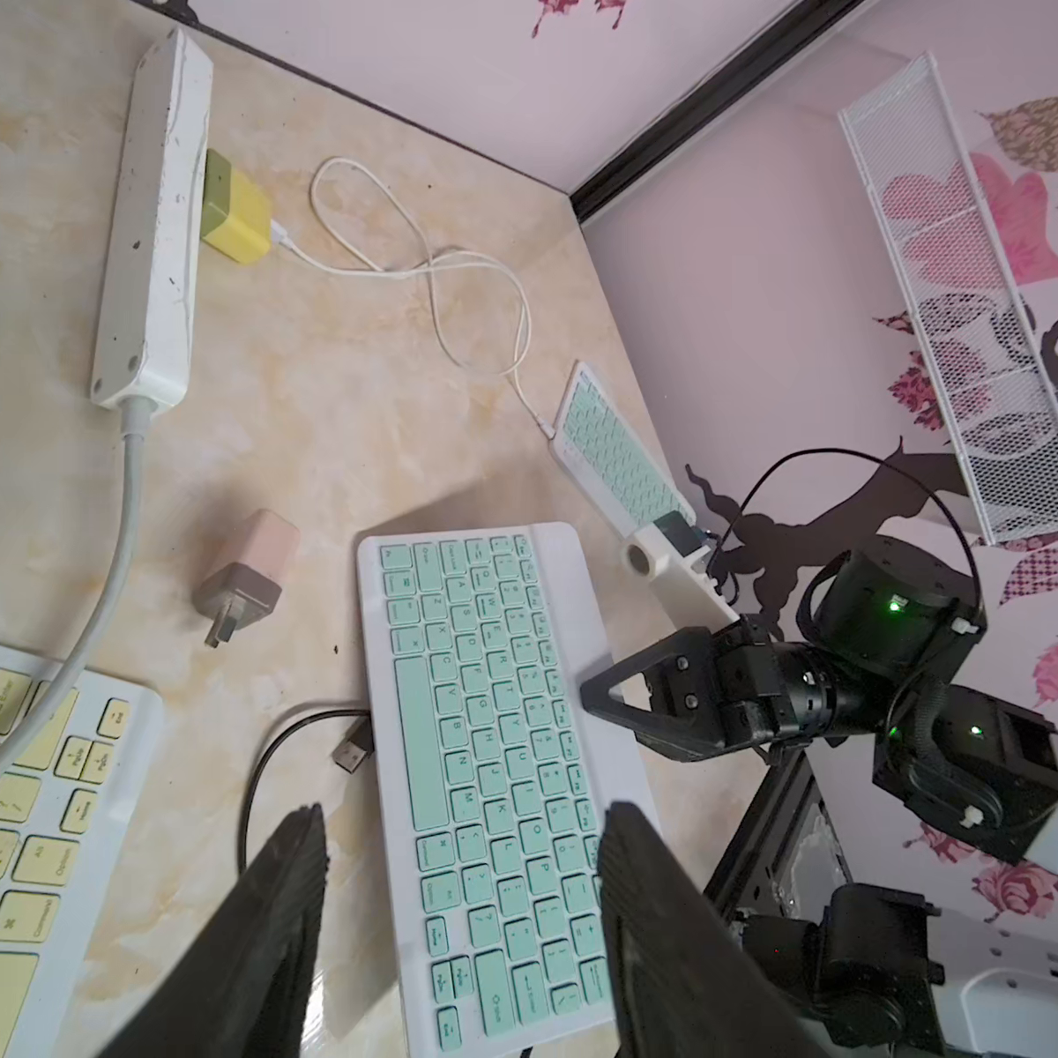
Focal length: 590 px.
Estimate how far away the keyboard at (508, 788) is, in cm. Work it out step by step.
Real size ~ 15.1 cm
Endpoints: (381, 802), (645, 775)
Apparent size = sqrt((645 - 381)**2 + (802 - 775)**2) = 265 px
Depth = focal length * real size / apparent size = 590 * 15.1 / 265 = 33.6 cm
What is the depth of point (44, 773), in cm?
22.8
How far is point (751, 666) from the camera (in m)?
0.325
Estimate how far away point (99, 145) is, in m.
0.330
